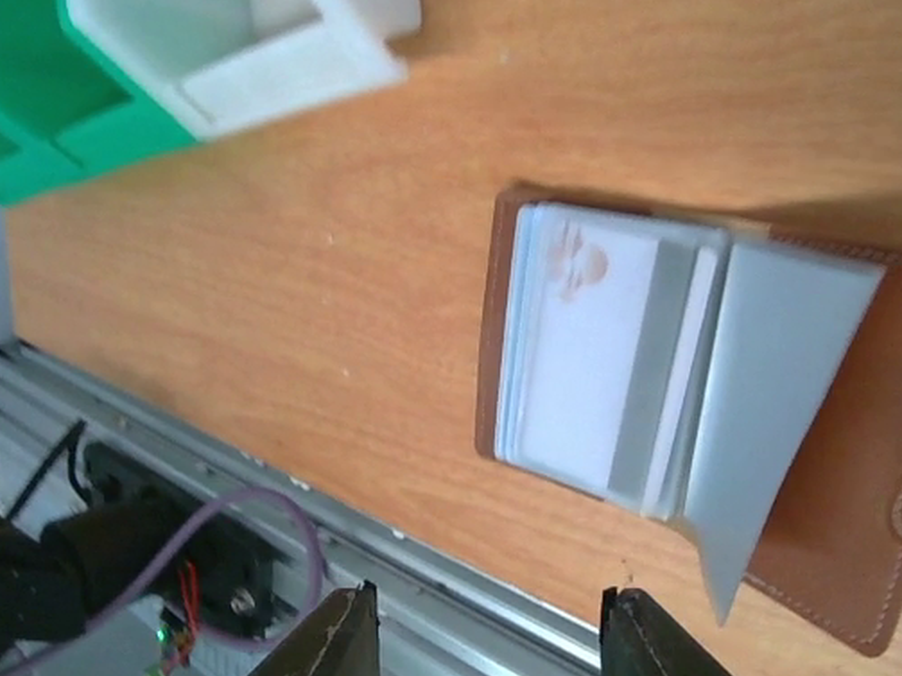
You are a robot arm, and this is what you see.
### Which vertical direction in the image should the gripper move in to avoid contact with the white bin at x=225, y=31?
down

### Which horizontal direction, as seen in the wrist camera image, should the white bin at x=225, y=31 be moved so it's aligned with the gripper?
right

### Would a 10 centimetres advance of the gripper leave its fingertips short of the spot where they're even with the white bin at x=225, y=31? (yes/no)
yes

